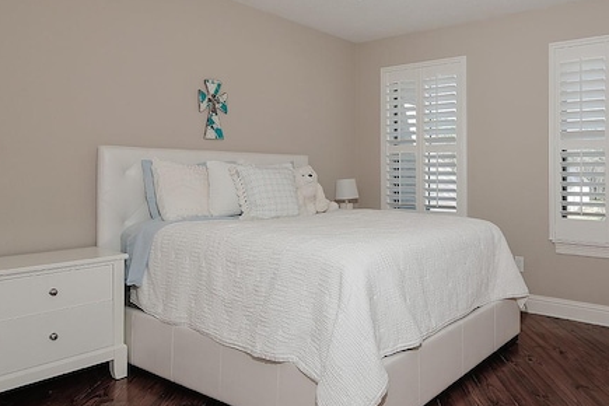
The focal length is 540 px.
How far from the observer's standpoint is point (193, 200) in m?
3.15

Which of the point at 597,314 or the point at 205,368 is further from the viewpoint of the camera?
the point at 597,314

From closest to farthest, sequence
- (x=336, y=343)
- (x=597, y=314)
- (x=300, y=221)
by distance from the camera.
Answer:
(x=336, y=343)
(x=300, y=221)
(x=597, y=314)

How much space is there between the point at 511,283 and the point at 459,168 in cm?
159

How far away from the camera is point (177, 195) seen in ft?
10.2

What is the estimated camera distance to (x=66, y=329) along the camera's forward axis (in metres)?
2.51

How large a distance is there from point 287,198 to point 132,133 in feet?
3.42

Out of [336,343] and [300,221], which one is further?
[300,221]

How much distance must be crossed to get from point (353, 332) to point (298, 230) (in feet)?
2.67

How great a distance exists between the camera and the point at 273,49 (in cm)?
429

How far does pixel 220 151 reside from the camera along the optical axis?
3765 mm

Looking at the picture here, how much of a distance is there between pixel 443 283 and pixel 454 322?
9.9 inches

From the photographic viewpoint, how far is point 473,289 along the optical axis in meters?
2.83

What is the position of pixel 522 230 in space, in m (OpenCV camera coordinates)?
(1.72, 0.21, 4.24)

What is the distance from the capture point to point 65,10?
293 cm

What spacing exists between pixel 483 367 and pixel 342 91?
291cm

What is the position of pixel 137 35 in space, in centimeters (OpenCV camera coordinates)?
(-103, -104, 329)

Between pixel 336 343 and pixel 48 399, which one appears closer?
pixel 336 343

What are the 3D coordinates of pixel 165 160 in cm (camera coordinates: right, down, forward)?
(-87, -27, 333)

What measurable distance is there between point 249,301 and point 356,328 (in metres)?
0.54

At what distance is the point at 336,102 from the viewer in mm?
4977

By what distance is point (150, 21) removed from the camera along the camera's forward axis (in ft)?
11.0

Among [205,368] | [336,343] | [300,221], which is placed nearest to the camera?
[336,343]
